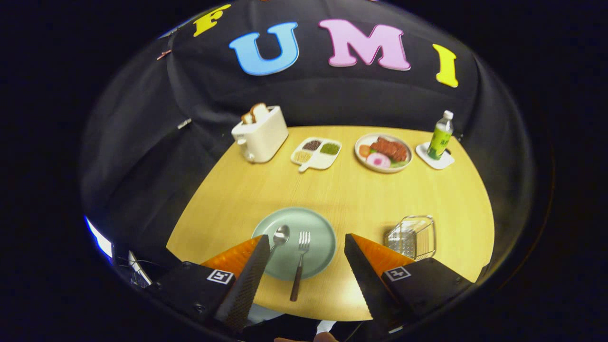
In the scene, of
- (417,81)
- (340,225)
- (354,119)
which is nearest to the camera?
(340,225)

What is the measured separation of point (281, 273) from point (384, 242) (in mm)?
244

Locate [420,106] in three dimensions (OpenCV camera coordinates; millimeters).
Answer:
(524, -376, 506)

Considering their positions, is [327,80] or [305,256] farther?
[327,80]

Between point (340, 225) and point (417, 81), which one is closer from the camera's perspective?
point (340, 225)

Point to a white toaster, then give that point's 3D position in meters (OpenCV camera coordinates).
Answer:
[260, 134], at (-0.166, -0.172, 0.513)

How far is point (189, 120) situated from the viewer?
718 mm

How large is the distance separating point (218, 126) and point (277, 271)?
0.924 meters

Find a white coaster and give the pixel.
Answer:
[439, 163]

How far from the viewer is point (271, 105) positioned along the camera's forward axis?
67.1cm

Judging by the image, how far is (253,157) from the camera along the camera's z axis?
57.4 centimetres

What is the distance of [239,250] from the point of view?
0.107 meters

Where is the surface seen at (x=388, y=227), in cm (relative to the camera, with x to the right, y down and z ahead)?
(19.1, 13.7, 31.5)

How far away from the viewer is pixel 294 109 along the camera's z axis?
67.5cm

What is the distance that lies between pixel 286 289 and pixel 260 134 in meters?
0.533

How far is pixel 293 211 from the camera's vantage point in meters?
0.392

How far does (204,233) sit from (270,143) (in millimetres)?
447

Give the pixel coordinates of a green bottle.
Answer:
(440, 135)

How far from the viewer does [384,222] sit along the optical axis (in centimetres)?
32.9

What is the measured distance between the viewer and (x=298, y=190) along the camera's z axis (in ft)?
1.514
